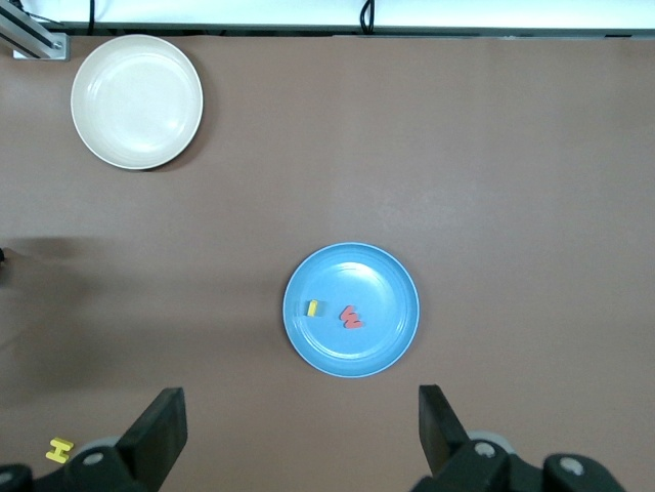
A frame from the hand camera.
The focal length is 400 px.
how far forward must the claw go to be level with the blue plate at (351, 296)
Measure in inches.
Approximately 16.7 inches.
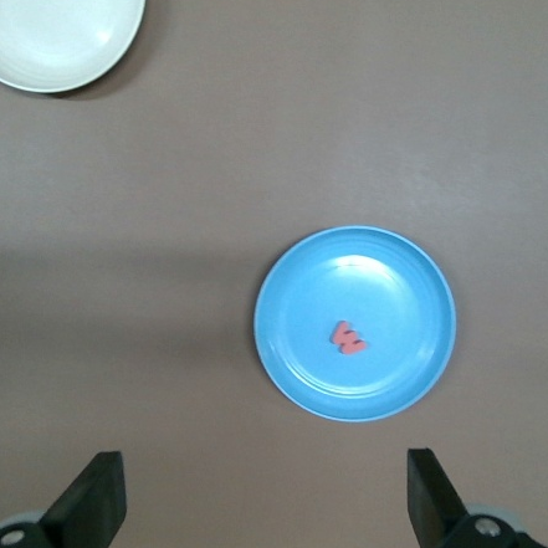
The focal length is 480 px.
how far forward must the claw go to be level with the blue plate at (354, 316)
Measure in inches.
Approximately 12.9 inches.
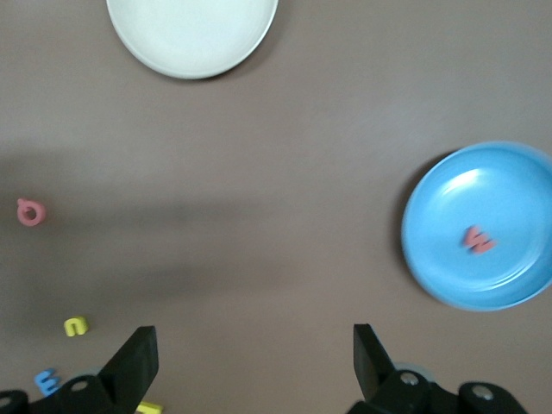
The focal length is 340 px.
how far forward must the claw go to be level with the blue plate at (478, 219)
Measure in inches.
Approximately 9.5 inches.
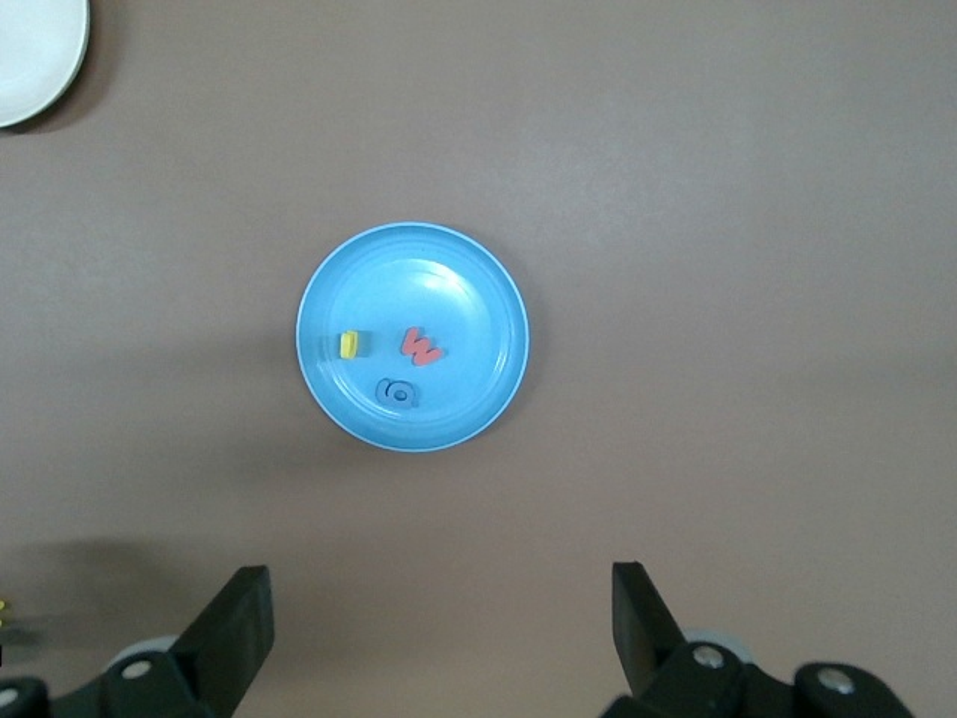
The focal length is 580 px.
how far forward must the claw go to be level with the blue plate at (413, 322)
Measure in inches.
Approximately 13.8 inches.
